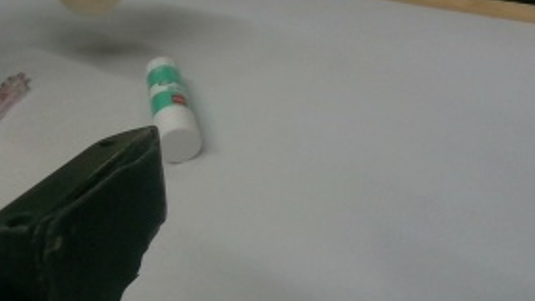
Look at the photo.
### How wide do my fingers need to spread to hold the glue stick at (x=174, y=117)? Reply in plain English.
Roughly 0.8 inches.

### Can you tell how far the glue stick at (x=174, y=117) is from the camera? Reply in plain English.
It's 9.7 inches away.

